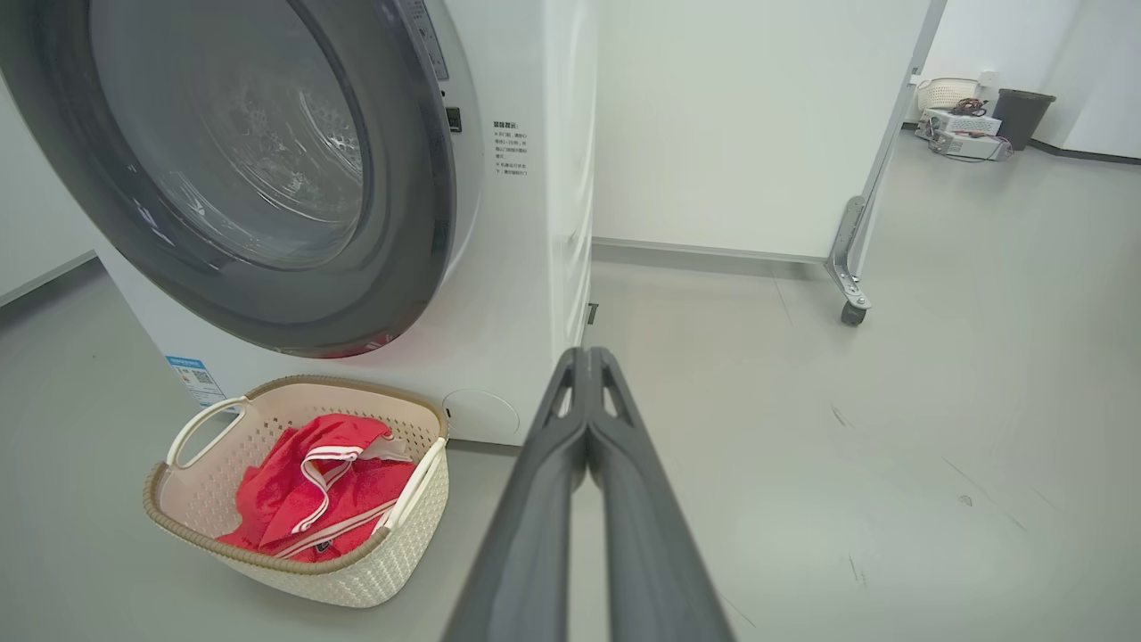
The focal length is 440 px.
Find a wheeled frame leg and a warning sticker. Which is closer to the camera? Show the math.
Wheeled frame leg: pixel (857, 306), depth ≈ 85.2 cm
Warning sticker: pixel (192, 371), depth ≈ 58.7 cm
Comparison: 58.7 < 85.2
Closer: warning sticker
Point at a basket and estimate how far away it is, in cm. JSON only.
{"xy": [188, 496], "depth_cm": 43.5}
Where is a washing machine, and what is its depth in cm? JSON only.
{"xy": [318, 154], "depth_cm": 42.2}
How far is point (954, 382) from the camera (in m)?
0.744
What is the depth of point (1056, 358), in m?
0.797
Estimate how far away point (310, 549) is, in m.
0.452
